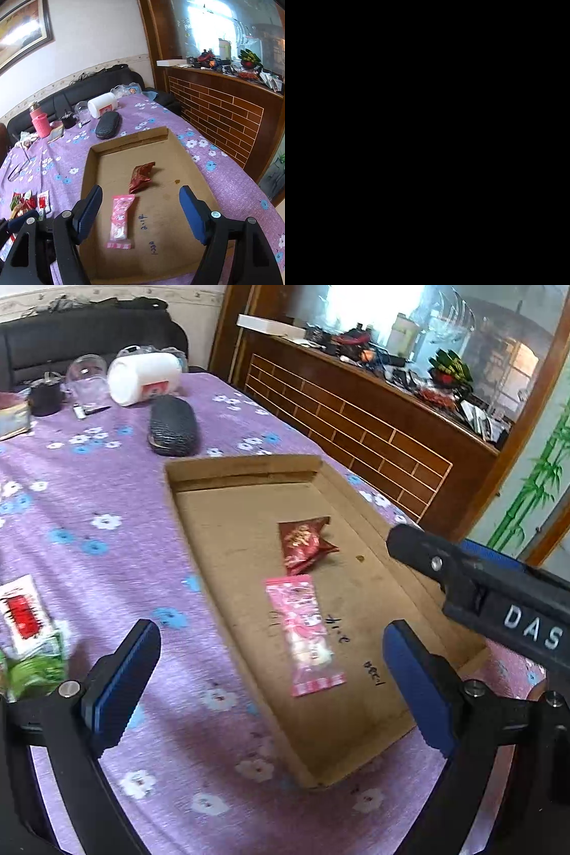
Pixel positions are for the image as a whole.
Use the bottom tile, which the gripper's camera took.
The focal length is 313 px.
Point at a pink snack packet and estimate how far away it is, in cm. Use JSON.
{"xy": [307, 634], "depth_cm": 21.3}
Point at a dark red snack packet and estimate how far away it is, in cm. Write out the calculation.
Pixel: (302, 542)
Edges: (281, 550), (329, 542)
Size in pixels = √((329 − 281)² + (550 − 542)²) = 49 px
Actual size ≈ 4.5 cm
Distance = focal length × actual size / size in pixels = 313 × 4.5 / 49 = 28.7 cm
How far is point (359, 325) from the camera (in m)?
0.939
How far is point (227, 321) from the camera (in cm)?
135.2
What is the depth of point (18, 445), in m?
0.310
